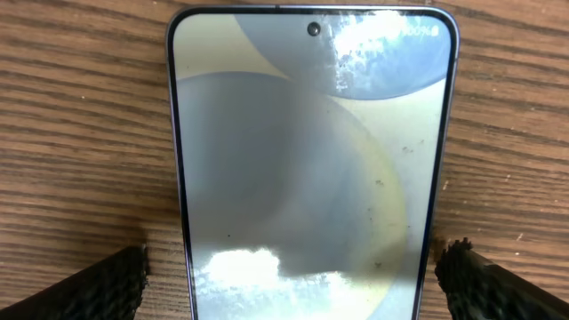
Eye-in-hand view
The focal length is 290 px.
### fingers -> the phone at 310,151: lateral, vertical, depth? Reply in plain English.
That's 0.009 metres to the right, 0.036 metres up and 0.009 metres forward.

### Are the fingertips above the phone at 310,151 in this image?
No.

